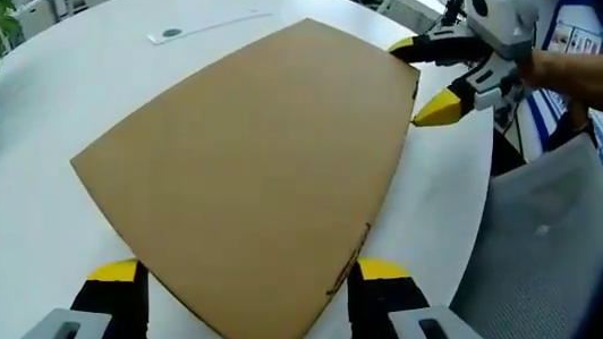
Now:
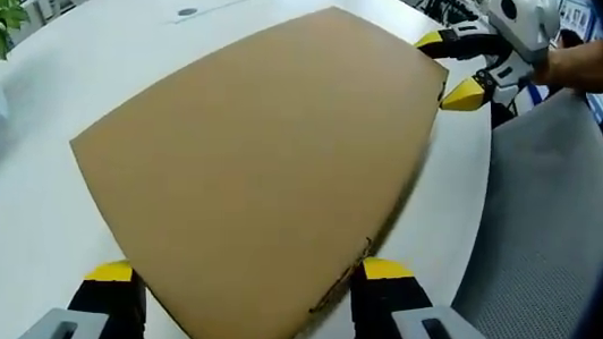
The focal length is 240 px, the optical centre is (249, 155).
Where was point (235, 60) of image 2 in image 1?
[163, 114]
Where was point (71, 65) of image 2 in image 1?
[58, 79]
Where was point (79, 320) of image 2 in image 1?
on the gripper
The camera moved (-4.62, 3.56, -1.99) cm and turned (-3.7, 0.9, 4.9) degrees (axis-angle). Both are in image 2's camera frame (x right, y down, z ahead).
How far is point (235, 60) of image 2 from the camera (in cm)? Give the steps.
Match in image 1: (163, 114)
Lens distortion: small
Without the rotation = (163, 114) rotated by (3.7, -0.9, -4.9) degrees = (154, 105)
Disparity in x = 154 − 235 = -81 px
Pixels from centre = 154 − 249 = -95 px
Depth = (focal length × move right − pixels from centre × move ahead) / disparity = (240 × (-4.62) − (-95) × (-1.99)) / (-81) = (-1108.8 − 189.05) / (-81) = -1297.85 / (-81) = 16.0 cm
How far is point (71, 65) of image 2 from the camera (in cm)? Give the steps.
Match in image 1: (58, 79)
Lens distortion: too large to triangulate
Estimated depth ≈ 33.6 cm
